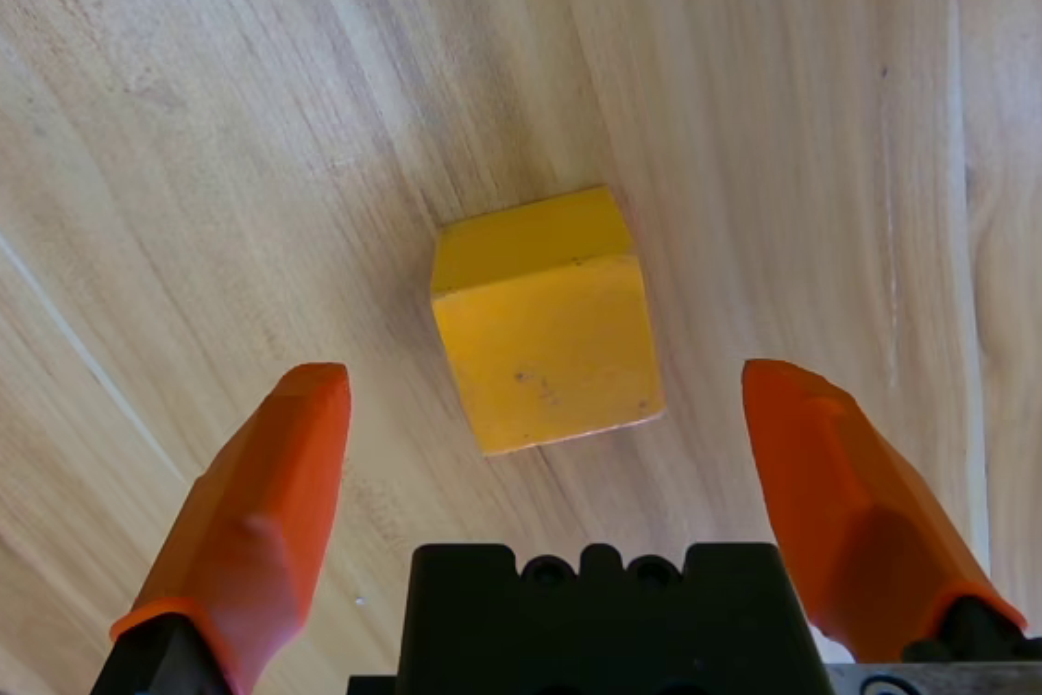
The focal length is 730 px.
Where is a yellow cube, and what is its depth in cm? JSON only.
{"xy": [542, 320], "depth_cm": 14.0}
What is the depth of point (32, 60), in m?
0.149
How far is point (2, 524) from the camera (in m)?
0.208
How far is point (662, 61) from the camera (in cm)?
15.5
